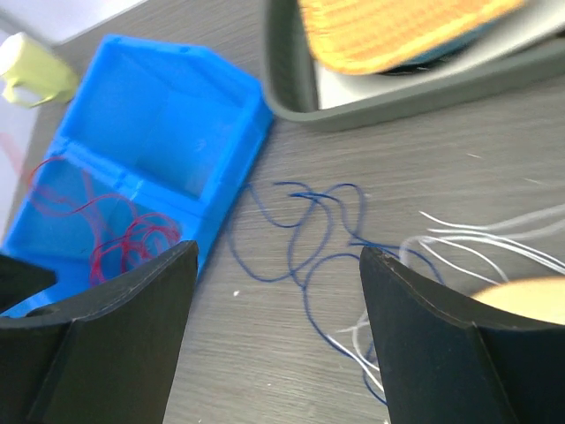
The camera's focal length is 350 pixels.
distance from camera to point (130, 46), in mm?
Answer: I'd say 398 millimeters.
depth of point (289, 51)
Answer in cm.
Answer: Roughly 39.3 centimeters from the viewpoint.
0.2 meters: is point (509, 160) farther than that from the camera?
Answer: Yes
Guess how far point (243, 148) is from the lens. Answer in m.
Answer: Point (243, 148) sits about 0.364 meters away.
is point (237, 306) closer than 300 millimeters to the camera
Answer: No
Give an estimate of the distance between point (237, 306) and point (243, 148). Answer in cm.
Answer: I'd say 16.7 centimeters.
